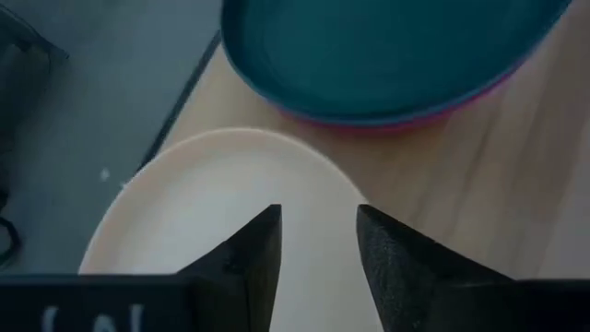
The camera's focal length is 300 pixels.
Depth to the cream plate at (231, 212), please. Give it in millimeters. The cream plate at (231, 212) sits about 188 millimeters away.
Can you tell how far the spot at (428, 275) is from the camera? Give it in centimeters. About 6.1 centimeters.
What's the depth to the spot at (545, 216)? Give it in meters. Looks like 0.177 meters.
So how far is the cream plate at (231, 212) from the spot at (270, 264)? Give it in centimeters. They're about 11.1 centimeters apart.
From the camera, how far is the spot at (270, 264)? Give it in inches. 3.2 inches, roughly.
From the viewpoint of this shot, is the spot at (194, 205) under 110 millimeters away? no
